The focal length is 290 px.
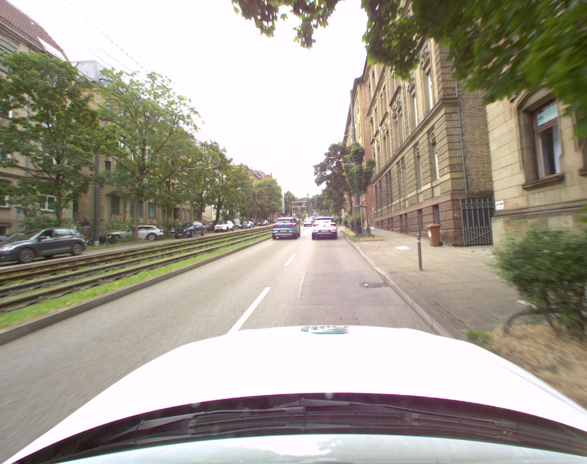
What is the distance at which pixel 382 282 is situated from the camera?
698 centimetres

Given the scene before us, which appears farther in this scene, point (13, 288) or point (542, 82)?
point (13, 288)

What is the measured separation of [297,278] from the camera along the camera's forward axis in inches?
299

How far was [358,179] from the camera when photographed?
1696cm

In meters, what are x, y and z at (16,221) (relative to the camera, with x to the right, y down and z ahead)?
(-20.66, -0.85, 24.28)

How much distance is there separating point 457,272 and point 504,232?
3.77 m

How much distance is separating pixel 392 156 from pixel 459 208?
31.5ft

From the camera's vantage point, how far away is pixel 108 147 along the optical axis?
20709 mm

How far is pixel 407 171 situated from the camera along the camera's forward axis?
56.3 ft

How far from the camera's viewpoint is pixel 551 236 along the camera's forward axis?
2781mm

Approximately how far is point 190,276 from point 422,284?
5960mm

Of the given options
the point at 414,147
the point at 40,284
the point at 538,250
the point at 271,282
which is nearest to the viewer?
the point at 538,250

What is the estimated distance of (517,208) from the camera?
738cm

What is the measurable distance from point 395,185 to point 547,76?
19.6 metres

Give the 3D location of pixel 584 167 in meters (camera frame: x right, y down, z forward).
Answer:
(5.68, -1.23, 5.14)

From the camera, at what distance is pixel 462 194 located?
11155 millimetres

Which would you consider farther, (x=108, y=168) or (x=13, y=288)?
(x=108, y=168)

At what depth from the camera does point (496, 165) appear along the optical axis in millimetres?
8182

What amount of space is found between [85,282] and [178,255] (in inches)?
243

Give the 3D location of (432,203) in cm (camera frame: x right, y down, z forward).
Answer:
(659, -130, 1320)

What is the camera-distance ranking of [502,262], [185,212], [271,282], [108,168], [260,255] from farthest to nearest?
1. [185,212]
2. [108,168]
3. [260,255]
4. [271,282]
5. [502,262]

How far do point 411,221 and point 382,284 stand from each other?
37.5 ft

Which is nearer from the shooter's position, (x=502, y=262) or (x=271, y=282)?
(x=502, y=262)
